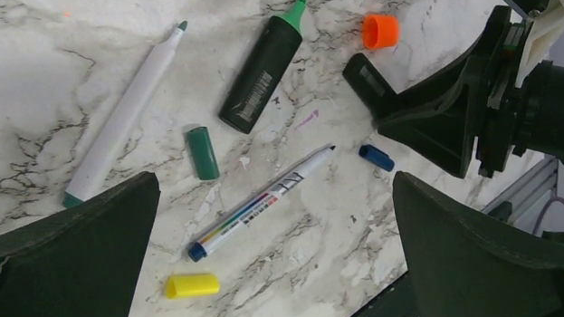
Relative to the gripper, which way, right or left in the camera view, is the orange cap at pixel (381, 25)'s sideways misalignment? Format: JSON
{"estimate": "right"}
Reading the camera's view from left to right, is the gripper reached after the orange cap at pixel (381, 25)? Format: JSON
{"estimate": "no"}
